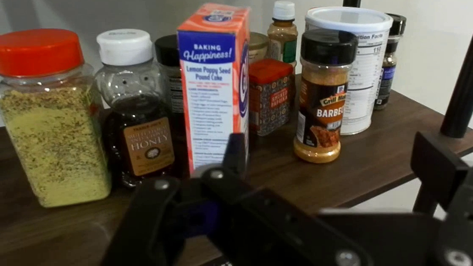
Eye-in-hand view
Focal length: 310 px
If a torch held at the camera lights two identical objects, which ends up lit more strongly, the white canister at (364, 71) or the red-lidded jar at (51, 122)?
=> the red-lidded jar
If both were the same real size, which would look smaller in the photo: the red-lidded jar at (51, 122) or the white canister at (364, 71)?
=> the white canister
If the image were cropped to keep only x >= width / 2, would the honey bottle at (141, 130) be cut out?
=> yes
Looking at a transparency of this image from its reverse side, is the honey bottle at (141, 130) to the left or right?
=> right
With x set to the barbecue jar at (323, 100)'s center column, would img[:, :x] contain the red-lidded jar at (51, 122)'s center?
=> yes
